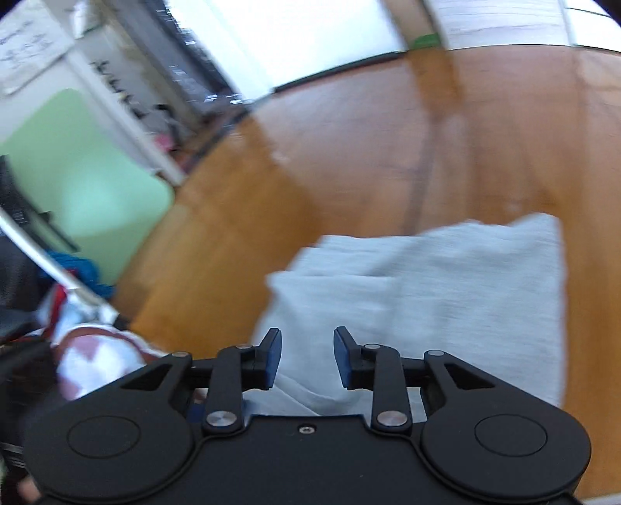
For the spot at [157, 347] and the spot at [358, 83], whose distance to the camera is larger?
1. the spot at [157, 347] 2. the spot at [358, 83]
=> 2
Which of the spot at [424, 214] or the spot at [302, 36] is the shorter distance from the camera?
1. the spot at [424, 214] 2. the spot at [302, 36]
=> 1
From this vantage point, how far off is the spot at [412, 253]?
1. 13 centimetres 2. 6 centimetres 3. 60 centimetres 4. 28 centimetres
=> 4
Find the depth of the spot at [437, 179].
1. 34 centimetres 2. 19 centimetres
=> 1
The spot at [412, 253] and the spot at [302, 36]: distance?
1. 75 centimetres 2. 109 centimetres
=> 2
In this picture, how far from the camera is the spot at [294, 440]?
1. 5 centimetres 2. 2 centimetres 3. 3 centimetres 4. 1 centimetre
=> 1
